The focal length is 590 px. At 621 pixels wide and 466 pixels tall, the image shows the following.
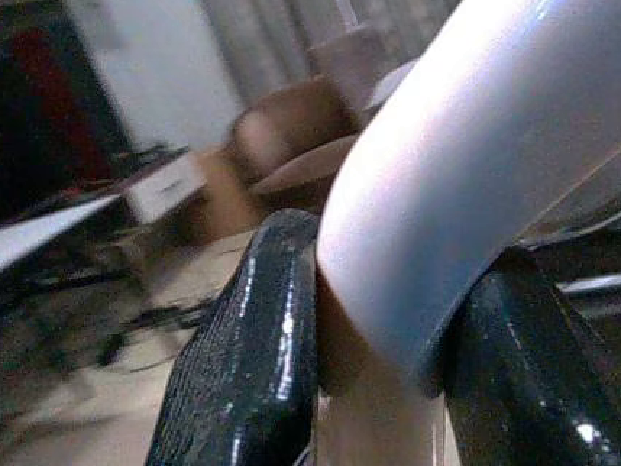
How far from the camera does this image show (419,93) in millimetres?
70

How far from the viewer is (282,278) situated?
71 millimetres

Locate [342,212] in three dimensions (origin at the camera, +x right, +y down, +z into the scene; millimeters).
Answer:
(4, -3, 77)

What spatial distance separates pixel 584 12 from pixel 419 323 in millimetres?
41

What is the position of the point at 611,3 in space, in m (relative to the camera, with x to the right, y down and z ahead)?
(0.033, -0.025, 0.061)

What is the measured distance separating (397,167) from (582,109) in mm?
22

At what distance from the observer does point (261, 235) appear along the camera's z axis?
0.081m

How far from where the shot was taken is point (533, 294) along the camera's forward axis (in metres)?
0.069

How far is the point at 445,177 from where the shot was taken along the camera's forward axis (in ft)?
0.223

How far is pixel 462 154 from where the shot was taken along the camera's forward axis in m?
0.067

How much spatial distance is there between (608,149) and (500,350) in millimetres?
26

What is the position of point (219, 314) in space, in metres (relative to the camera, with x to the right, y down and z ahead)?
(-0.011, 0.009, 0.069)

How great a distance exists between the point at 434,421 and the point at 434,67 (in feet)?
0.162

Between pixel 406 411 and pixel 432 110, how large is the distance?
41 millimetres

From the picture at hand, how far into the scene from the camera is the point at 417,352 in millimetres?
76

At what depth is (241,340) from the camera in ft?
0.209

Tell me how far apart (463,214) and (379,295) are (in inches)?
0.57

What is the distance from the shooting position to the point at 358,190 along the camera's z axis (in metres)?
0.075
